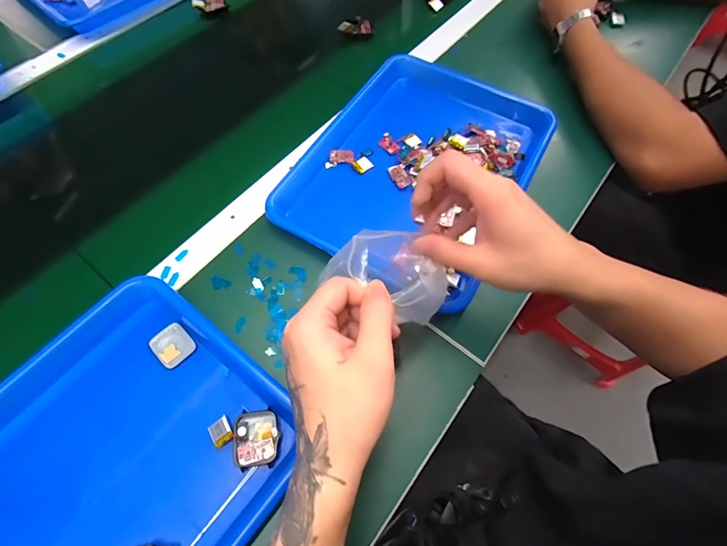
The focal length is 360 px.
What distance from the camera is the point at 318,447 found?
20.0 centimetres

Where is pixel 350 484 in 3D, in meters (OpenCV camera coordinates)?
(-0.007, 0.115, 0.197)

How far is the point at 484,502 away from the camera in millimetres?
389

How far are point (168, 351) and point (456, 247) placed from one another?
0.945 feet

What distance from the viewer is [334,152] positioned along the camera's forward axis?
18.10 inches

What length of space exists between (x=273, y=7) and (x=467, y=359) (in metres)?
1.215

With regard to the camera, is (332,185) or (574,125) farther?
(574,125)

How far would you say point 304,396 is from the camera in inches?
8.17

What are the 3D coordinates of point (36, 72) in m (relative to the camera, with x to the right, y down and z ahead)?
(-0.481, -0.295, 0.535)

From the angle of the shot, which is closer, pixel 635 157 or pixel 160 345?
pixel 160 345

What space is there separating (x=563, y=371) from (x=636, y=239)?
0.525 metres

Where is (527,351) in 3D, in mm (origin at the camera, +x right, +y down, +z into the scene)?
(478, 227, 1057)

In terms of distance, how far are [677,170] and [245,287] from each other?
0.509 m

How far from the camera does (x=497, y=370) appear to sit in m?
1.073

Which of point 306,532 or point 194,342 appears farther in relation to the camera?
point 194,342

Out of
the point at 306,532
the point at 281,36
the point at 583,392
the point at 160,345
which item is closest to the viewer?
the point at 306,532

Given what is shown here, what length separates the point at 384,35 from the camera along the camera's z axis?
1.381 metres

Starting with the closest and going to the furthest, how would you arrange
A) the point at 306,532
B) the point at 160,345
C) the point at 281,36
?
the point at 306,532 < the point at 160,345 < the point at 281,36

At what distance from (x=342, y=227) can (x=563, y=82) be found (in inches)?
15.92

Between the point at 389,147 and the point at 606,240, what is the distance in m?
0.499

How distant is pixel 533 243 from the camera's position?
246mm

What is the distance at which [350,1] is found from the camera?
1.708m

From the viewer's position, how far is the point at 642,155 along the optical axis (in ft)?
1.425
